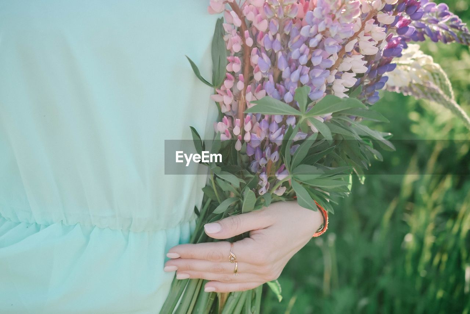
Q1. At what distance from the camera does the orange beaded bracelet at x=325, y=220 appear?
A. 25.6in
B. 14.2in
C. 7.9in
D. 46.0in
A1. A

